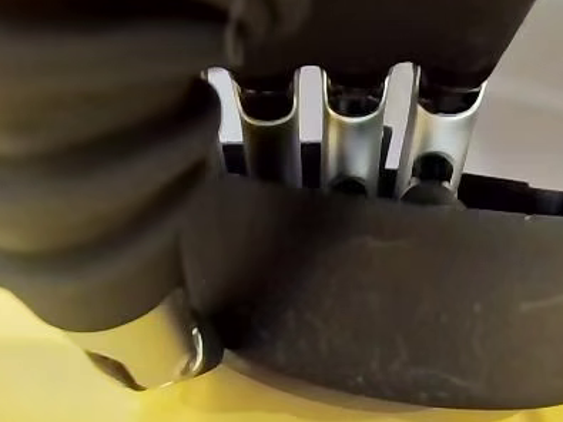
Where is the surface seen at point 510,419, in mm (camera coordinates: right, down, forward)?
(78, 70, 138)

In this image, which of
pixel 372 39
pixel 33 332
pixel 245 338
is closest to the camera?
pixel 372 39

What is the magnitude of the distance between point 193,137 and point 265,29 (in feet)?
0.06

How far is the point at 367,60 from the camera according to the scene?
9.0 cm

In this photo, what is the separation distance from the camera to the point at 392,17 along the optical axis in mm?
79

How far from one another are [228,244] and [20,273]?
55 mm

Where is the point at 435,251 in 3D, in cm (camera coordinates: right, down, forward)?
(3.2, 0.8, 9.2)

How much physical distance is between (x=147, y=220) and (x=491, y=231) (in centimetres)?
6.5

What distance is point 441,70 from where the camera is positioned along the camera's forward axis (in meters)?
0.09

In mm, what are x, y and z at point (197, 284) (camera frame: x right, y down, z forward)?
(-22, 20, 119)

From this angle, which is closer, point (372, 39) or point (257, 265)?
point (372, 39)

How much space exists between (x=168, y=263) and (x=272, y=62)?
42 mm

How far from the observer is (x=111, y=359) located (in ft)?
0.31

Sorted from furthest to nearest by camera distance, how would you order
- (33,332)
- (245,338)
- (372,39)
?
1. (33,332)
2. (245,338)
3. (372,39)

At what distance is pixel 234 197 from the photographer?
11.0 cm

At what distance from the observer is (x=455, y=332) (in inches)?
3.72

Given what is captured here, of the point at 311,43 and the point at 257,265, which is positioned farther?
the point at 257,265

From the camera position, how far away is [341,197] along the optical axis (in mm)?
95

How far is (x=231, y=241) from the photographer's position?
117 mm

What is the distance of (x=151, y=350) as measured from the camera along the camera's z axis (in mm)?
92

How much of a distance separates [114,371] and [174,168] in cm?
5.5

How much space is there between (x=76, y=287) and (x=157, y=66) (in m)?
0.04
